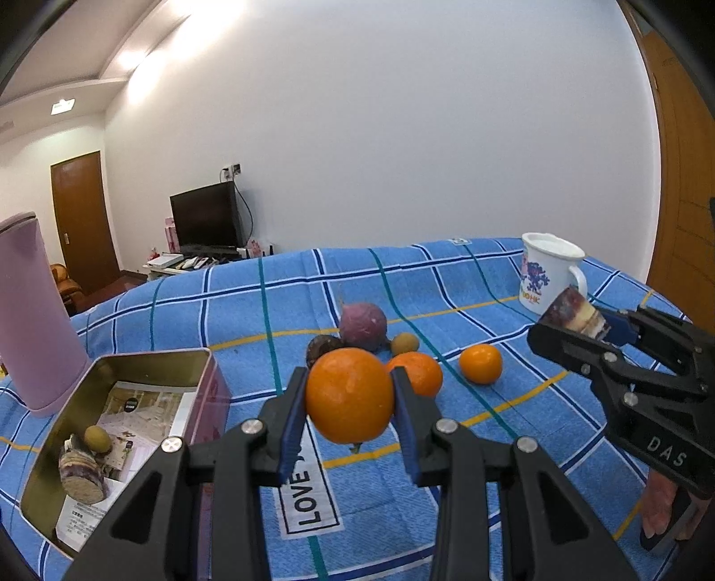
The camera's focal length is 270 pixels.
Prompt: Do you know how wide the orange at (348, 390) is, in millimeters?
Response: 34 millimeters

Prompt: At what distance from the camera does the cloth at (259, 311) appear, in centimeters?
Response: 30.6 centimeters

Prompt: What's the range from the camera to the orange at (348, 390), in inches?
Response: 3.7 inches

